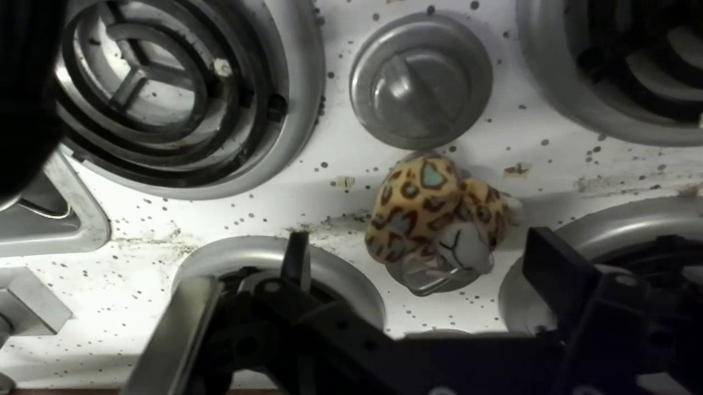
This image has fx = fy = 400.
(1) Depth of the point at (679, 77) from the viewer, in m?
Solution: 0.131
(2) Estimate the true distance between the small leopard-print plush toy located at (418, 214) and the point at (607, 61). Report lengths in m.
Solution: 0.081
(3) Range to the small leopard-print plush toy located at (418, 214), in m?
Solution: 0.160
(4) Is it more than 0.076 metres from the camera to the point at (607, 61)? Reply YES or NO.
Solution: YES
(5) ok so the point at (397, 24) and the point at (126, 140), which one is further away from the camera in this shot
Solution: point at (126, 140)
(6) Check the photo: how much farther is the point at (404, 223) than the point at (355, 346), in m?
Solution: 0.080
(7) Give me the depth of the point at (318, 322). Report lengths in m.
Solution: 0.090
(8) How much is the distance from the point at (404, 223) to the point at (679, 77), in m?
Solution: 0.103
